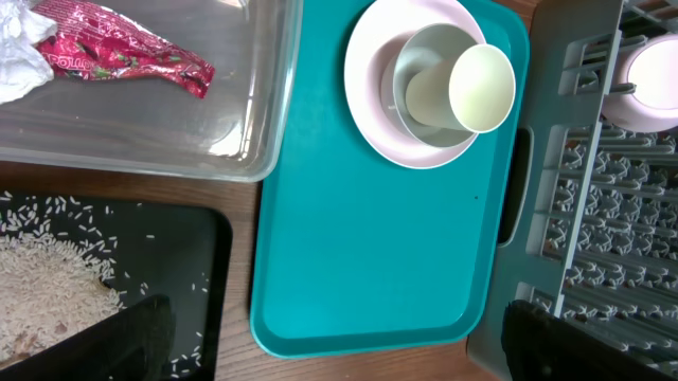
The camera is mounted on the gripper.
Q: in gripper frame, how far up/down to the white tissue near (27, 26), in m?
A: Up by 0.071 m
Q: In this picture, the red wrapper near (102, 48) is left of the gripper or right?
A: Left
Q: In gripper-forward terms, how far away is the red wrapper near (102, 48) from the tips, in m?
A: 0.195 m
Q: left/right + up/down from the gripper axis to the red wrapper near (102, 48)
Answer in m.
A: Left by 0.172 m / up by 0.057 m
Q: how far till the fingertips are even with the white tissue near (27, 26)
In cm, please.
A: 16.3 cm
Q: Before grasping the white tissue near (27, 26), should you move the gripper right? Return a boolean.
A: False
